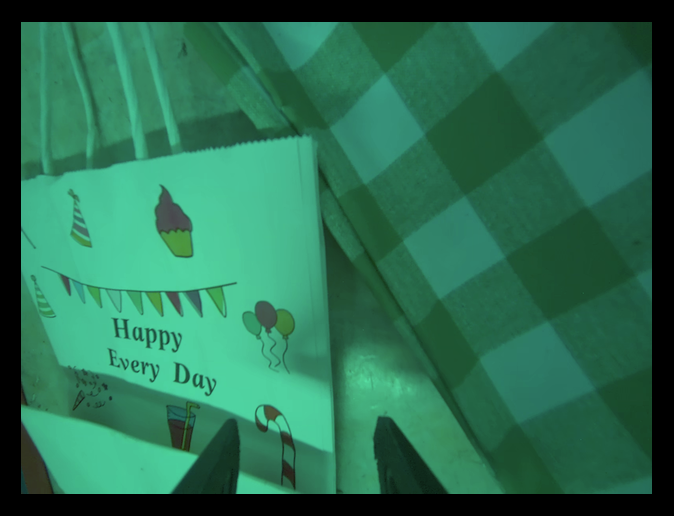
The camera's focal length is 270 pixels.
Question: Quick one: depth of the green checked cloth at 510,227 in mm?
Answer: Close to 90 millimetres.

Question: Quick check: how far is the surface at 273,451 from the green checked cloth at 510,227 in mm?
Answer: Approximately 138 millimetres.

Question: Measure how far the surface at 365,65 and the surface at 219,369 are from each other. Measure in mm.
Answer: Around 134 millimetres, point to point.

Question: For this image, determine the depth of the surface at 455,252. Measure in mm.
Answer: Roughly 94 millimetres from the viewpoint.

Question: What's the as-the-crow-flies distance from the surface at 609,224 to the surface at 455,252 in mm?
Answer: About 40 millimetres.

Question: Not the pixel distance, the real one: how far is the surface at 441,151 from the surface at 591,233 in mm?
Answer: Looks like 49 millimetres.

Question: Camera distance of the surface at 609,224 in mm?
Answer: Depth: 85 millimetres.

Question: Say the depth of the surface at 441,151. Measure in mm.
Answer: That's 90 millimetres.

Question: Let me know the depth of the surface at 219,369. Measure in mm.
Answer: Roughly 125 millimetres.

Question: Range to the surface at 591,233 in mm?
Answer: I'd say 86 millimetres.

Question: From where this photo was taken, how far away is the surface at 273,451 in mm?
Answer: I'd estimate 128 millimetres.

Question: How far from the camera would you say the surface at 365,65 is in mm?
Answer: 90 millimetres or so.

